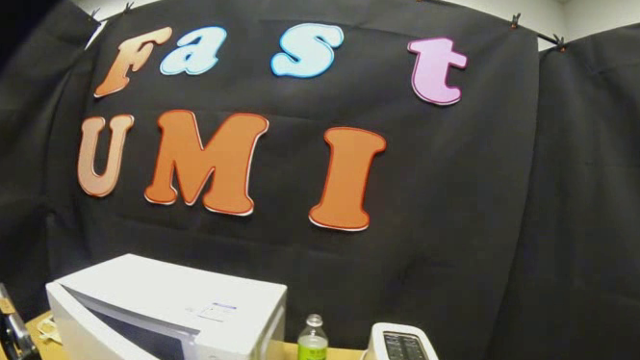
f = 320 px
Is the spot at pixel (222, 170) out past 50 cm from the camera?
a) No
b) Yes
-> b) Yes
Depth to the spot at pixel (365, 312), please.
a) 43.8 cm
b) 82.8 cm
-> b) 82.8 cm
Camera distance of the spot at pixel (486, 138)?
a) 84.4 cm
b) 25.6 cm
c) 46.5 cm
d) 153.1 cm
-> a) 84.4 cm
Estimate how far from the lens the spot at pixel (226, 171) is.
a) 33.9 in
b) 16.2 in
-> a) 33.9 in
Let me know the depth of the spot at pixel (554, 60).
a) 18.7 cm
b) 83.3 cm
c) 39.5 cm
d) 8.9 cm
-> b) 83.3 cm
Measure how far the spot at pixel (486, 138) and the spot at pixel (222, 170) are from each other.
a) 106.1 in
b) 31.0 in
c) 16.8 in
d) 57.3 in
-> b) 31.0 in
